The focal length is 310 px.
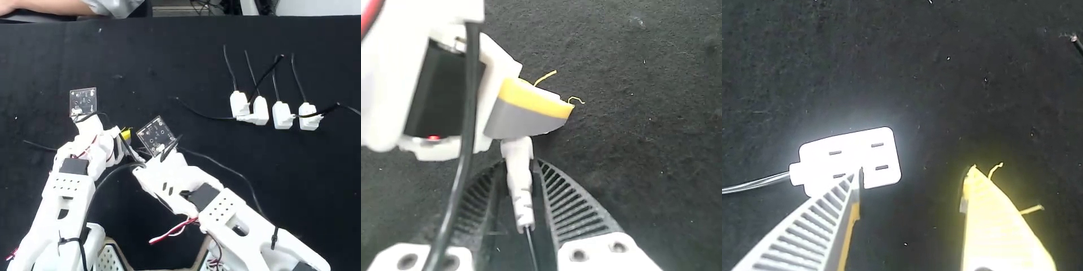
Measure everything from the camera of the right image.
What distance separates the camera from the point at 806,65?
190 mm

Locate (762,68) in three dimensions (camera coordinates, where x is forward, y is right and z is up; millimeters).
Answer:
(186, -85, 41)

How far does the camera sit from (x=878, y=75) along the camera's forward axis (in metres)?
0.195

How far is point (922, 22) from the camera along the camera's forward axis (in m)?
0.207

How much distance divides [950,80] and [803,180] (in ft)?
0.358

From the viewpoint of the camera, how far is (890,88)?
0.635 ft

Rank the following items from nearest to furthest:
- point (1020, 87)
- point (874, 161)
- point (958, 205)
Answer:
point (874, 161) < point (958, 205) < point (1020, 87)

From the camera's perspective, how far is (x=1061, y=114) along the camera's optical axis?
0.672 feet

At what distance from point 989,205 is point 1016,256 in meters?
0.023

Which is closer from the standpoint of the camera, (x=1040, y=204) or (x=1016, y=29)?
(x=1040, y=204)

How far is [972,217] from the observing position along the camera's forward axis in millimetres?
101

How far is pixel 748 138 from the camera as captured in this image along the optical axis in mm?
176

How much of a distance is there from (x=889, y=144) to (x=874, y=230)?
5.0cm

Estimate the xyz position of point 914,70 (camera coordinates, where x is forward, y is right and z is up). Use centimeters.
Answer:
(19.8, 0.8, 4.2)

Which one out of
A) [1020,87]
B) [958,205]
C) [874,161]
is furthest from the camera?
[1020,87]

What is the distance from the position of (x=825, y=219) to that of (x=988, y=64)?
0.511ft

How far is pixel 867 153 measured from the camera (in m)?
0.162

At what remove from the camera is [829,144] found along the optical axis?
0.163 meters

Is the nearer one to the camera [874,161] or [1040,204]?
[874,161]

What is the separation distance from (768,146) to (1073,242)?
18.8cm

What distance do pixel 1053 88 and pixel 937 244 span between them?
0.127 m

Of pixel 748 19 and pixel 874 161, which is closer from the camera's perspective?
pixel 874 161

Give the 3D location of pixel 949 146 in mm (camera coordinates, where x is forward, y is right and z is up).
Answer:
(190, 29, -7)
